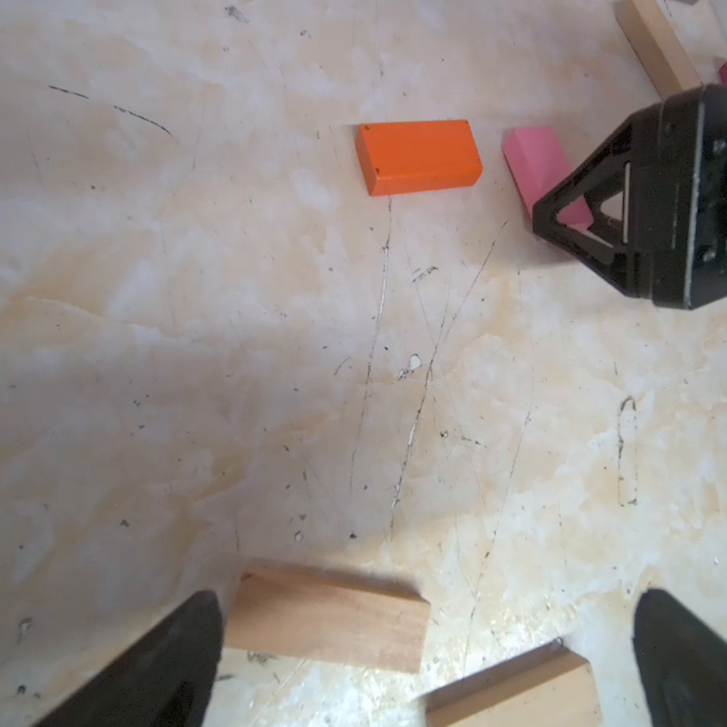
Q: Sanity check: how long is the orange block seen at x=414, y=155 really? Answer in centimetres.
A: 6.2 centimetres
